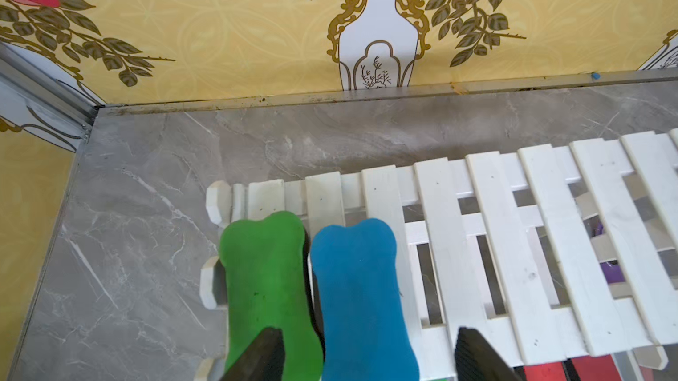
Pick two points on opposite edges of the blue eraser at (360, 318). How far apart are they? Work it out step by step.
Physical size ≈ 3.3 cm
Edges: (323, 325), (401, 312)
Size in pixels = sqrt((401 - 323)^2 + (325 - 312)^2) = 79 px
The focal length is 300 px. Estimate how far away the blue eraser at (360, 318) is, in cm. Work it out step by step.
Distance = focal length * physical size / size in pixels = 300 * 3.3 / 79 = 12.5 cm
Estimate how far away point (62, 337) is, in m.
0.395
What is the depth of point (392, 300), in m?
0.127
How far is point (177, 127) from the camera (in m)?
0.510
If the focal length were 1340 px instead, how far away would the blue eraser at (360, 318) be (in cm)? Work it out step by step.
Distance = focal length * physical size / size in pixels = 1340 * 3.3 / 79 = 56.0 cm
